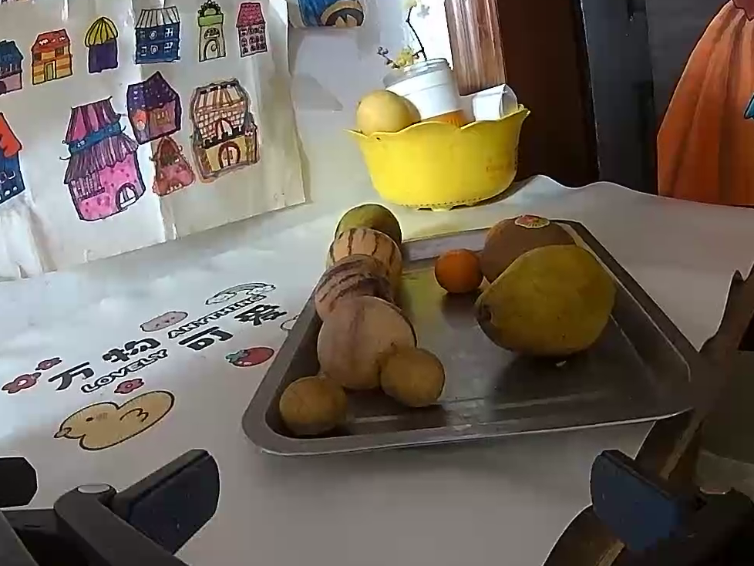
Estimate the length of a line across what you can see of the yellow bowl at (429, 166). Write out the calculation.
Actual size ≈ 16.3 cm
Edges: (369, 173), (516, 154)
Size in the image = √((516 − 369)² + (173 − 154)²) = 148 px
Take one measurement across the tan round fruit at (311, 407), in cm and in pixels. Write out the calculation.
Actual size ≈ 2.9 cm
Edges: (279, 407), (347, 407)
Size in the image = 347 − 279 = 68 px
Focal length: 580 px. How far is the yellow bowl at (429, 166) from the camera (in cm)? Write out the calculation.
Depth = focal length × actual size / size in the image = 580 × 16.3 / 148 = 63.9 cm
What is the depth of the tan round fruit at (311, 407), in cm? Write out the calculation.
Depth = focal length × actual size / size in the image = 580 × 2.9 / 68 = 24.7 cm
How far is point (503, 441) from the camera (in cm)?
22.5
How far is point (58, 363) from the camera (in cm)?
37.1
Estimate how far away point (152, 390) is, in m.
0.313
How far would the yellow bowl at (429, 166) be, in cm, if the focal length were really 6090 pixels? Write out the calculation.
Depth = focal length × actual size / size in the image = 6090 × 16.3 / 148 = 670.7 cm
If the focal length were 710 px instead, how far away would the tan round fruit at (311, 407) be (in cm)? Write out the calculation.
Depth = focal length × actual size / size in the image = 710 × 2.9 / 68 = 30.3 cm
